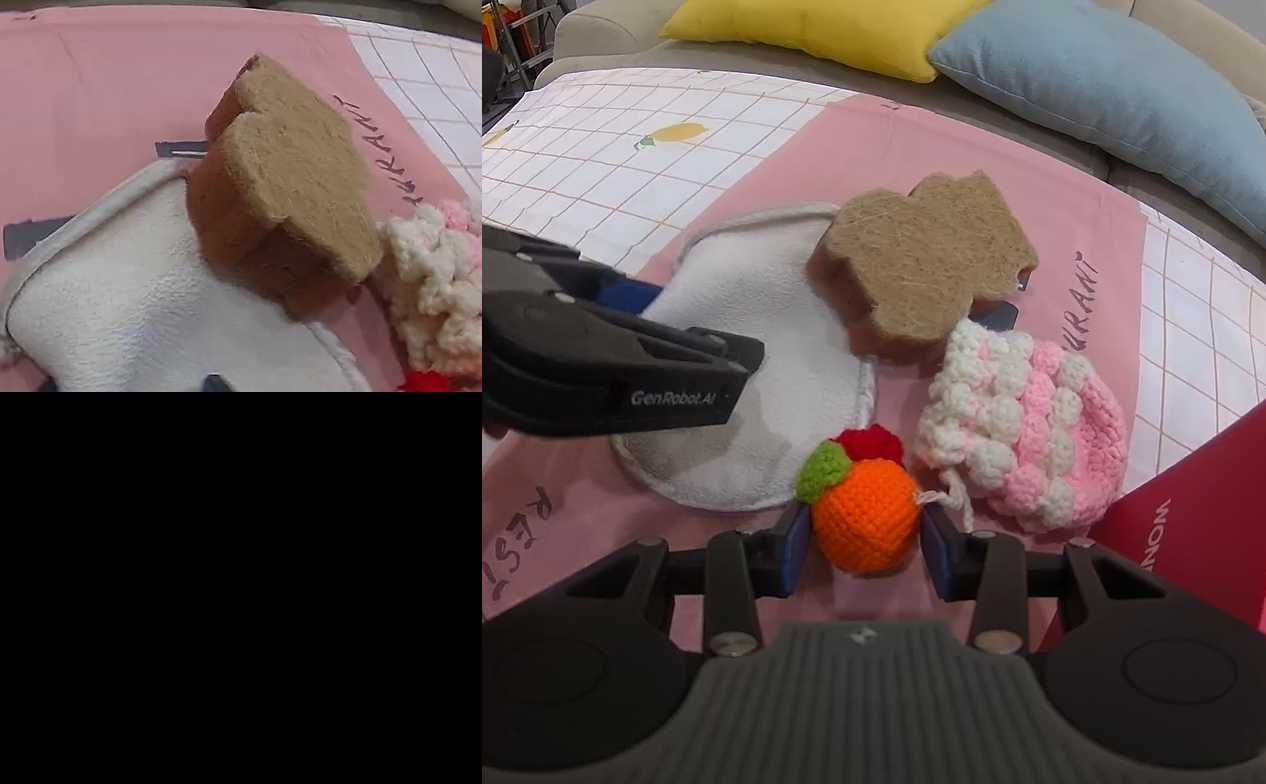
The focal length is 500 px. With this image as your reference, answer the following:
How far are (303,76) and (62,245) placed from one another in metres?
0.237

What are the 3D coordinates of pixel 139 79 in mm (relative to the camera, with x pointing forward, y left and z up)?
(295, 60, 72)

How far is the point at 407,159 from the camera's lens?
0.299 meters

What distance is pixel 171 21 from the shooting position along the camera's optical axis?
14.12 inches

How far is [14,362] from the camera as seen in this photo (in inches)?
6.17

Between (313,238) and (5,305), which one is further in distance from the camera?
(313,238)

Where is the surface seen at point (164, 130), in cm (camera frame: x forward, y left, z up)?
(26.5, 4.0, 3.6)

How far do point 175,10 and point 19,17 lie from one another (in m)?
0.120

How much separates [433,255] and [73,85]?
0.216m

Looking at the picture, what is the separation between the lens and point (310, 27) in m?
0.401

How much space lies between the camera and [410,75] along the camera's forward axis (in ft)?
1.276

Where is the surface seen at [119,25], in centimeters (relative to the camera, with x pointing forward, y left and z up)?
(34.1, 8.3, 12.6)

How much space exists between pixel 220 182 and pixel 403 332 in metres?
0.098

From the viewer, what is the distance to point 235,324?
0.531 ft

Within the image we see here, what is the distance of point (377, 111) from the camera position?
0.329 metres

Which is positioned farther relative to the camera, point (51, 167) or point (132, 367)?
point (51, 167)

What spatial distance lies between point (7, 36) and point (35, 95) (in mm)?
83

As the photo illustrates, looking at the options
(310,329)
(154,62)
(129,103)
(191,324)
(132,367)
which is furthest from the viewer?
(154,62)

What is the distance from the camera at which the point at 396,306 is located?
0.198 meters

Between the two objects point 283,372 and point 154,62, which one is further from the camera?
point 154,62

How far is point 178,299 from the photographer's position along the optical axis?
0.148 metres

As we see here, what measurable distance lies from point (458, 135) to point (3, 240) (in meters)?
0.309

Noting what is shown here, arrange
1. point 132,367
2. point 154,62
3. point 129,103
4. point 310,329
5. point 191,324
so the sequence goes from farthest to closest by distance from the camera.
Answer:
1. point 154,62
2. point 129,103
3. point 310,329
4. point 191,324
5. point 132,367
